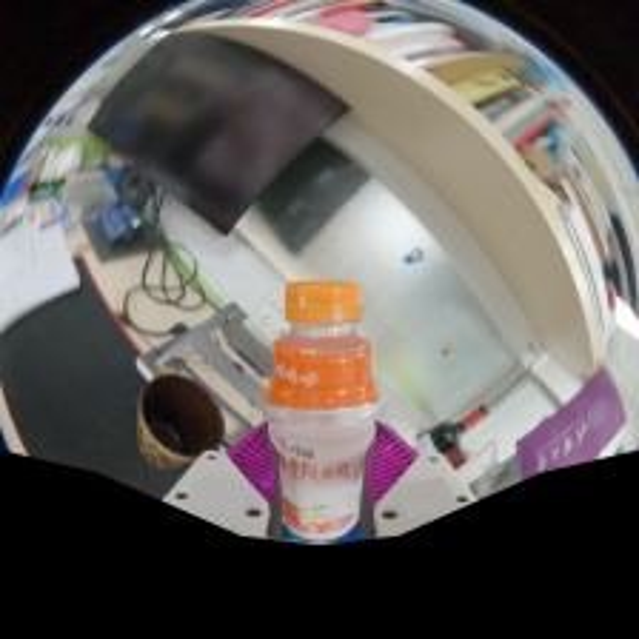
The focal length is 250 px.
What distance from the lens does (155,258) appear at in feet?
1.458

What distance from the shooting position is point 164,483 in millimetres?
189

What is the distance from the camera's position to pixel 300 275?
0.479 m

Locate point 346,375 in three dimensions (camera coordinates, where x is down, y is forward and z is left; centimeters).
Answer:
(2.2, 9.5, -1.0)

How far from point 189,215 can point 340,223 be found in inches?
12.71

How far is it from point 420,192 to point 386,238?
0.358ft

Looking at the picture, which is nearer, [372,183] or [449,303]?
[372,183]

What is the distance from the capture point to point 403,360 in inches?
19.48

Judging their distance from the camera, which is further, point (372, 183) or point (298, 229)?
point (298, 229)

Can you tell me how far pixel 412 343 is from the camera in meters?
0.480

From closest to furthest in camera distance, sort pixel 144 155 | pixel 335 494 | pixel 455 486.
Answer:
pixel 455 486
pixel 335 494
pixel 144 155

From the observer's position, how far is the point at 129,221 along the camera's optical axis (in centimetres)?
35.8

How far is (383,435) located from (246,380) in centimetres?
29.4

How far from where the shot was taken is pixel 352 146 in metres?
0.371

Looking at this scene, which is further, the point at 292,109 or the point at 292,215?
the point at 292,215

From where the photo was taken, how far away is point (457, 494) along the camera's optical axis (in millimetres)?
59

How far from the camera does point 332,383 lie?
0.307 feet

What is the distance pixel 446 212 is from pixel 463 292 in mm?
156

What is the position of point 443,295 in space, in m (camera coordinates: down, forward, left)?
(-0.044, 0.436, -0.235)

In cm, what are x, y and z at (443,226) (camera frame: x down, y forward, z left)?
(-16.4, 38.8, -22.0)

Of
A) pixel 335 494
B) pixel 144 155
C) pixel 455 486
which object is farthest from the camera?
pixel 144 155

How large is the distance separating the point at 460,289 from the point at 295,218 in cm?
34.4

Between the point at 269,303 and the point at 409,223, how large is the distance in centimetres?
30.2
